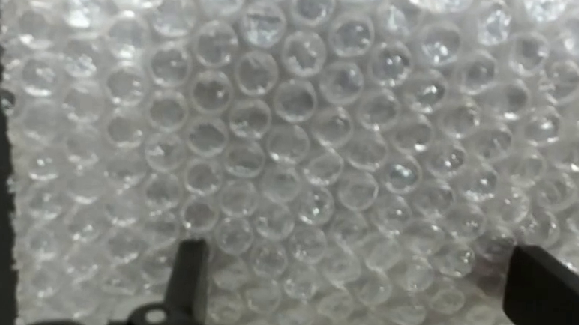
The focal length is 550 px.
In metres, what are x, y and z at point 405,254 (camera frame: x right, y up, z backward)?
(0.033, -0.026, -0.156)

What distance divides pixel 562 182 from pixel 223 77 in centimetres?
9.5

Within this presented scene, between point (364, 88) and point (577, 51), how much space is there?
0.053 meters

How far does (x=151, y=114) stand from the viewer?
139 millimetres

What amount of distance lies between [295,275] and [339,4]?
7.3 centimetres

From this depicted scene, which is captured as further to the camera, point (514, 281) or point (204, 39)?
point (514, 281)

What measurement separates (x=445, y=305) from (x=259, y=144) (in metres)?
0.073

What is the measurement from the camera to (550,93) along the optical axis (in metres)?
0.147

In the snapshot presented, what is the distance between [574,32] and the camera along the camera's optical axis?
143mm

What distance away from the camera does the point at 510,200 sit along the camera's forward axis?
0.154 metres

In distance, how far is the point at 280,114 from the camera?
14.2cm

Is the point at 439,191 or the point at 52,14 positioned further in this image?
the point at 439,191

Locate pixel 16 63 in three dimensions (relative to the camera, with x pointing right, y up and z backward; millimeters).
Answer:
(-66, 24, -131)

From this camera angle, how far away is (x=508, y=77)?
145mm

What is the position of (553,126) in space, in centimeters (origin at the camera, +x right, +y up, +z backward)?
(6.8, 0.9, -15.0)

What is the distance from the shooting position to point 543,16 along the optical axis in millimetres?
141

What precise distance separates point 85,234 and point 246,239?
0.145 ft

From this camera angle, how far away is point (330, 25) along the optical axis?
0.450ft

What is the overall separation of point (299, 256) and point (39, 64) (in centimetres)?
8.4

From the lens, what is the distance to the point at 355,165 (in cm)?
14.7
